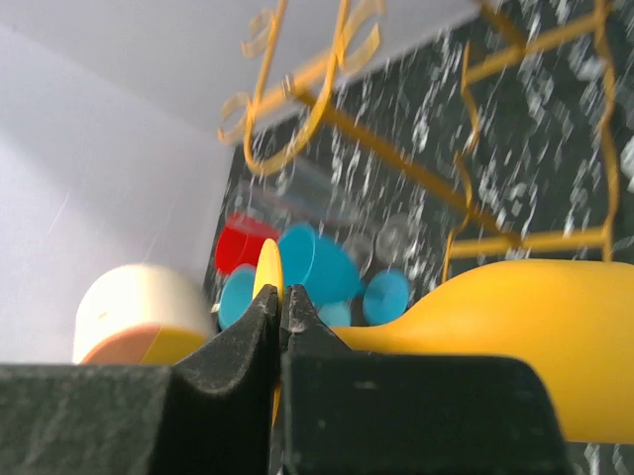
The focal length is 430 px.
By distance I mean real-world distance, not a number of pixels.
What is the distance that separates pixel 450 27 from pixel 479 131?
0.21 meters

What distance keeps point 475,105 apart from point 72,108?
2.572ft

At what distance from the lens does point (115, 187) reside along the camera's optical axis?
90.8 cm

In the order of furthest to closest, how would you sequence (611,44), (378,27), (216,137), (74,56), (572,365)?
(216,137) > (74,56) > (378,27) > (611,44) > (572,365)

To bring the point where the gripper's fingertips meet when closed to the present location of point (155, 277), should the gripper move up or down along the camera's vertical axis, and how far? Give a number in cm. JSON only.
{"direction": "down", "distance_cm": 5.2}

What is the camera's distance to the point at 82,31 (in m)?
0.80

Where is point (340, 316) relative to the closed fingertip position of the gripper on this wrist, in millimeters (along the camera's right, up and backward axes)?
(46, -95, -473)

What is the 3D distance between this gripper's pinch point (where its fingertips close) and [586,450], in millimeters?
357

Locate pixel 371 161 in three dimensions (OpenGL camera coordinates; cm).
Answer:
(8.6, 11.9, -68.2)

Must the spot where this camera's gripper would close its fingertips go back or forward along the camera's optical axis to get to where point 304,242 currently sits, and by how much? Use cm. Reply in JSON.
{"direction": "forward", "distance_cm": 35.5}

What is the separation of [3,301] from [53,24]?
0.52 meters

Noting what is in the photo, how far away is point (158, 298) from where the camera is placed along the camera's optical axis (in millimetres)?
705

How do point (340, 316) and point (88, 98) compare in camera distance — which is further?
point (88, 98)

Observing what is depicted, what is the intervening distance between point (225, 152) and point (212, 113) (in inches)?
5.16

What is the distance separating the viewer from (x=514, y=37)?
0.55 m

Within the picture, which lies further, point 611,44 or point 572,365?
point 611,44

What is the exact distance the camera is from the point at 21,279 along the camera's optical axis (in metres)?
0.77

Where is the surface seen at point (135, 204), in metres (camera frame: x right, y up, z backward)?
(-0.400, 0.073, -0.930)

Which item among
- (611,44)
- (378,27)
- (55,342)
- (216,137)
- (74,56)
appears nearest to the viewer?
(611,44)

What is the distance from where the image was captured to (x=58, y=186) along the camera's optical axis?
833 mm

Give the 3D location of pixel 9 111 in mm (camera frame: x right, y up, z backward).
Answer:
(-587, 241, -795)

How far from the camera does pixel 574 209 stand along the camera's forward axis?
0.43 m

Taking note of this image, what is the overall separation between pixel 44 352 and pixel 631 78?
37.80 inches

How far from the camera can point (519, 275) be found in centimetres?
17.5

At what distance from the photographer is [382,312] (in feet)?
1.85

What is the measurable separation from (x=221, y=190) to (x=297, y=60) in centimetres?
40.4

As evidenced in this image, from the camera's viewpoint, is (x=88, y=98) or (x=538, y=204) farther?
(x=88, y=98)
